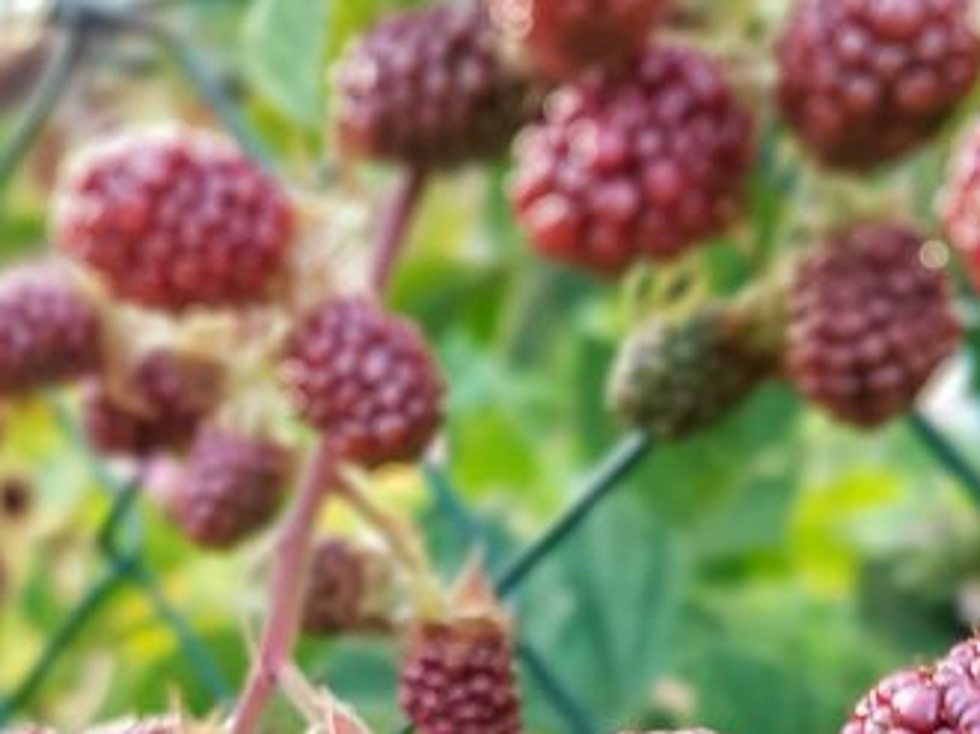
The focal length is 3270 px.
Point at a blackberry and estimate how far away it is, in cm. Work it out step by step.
Location: (634, 161)
Edges: (527, 230), (737, 99)
Size in pixels = √((737 − 527)² + (230 − 99)²) = 248 px
Real size ≈ 2.2 cm
Distance = focal length × real size ÷ size in pixels = 3270 × 2.2 ÷ 248 = 29.0 cm
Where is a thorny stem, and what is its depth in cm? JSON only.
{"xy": [265, 649], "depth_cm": 27.4}
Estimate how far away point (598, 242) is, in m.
0.29
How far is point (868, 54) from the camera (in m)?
0.28
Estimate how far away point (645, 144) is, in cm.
28.9
